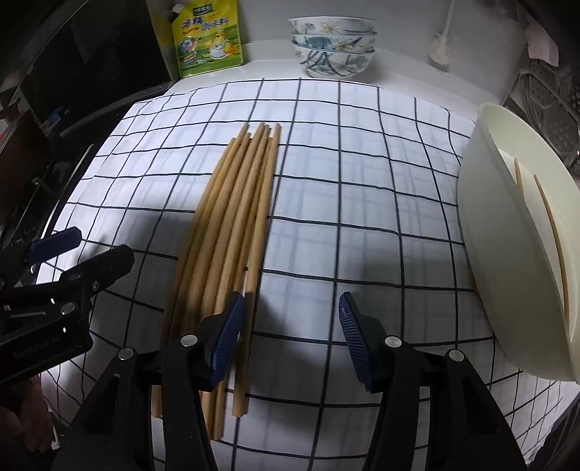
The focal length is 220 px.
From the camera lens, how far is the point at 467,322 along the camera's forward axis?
11.8cm

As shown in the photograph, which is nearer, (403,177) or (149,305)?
(149,305)

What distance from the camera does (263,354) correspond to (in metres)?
0.118

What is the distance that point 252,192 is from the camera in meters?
0.163

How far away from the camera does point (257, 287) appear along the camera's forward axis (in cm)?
13.5

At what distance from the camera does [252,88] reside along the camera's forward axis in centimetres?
21.8

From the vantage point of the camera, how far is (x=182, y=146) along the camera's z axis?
0.636 feet

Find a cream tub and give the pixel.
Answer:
(508, 254)

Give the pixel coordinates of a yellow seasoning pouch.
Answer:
(207, 40)

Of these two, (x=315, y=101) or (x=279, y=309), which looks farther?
(x=315, y=101)

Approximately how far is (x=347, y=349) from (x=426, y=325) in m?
0.057

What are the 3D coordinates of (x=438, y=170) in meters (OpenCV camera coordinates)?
(0.145, -0.075, 0.175)

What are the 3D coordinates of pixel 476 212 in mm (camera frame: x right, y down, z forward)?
(128, -24, 114)

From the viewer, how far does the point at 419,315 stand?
124mm

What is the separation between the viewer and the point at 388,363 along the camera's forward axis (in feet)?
0.224

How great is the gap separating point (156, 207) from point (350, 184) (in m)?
0.162

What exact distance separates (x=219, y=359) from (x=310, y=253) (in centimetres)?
8.9

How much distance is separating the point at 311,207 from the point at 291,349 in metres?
0.096
